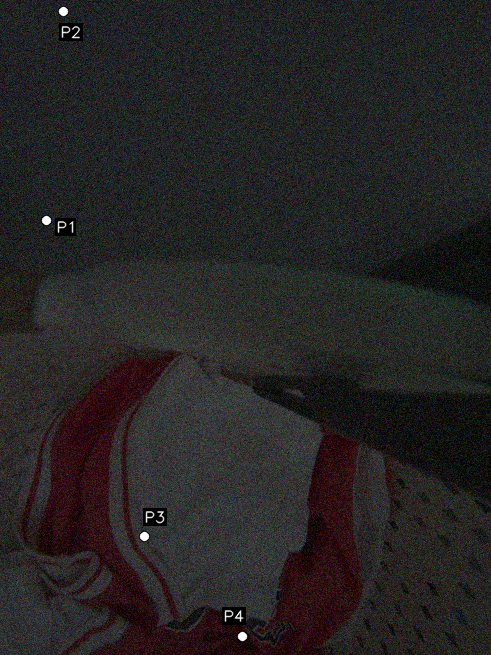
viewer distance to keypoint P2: 22.2 centimetres
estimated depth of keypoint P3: 16.7 centimetres
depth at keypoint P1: 21.9 centimetres
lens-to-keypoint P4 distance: 20.8 centimetres
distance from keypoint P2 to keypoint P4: 43.0 centimetres
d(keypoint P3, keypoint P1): 19.9 centimetres
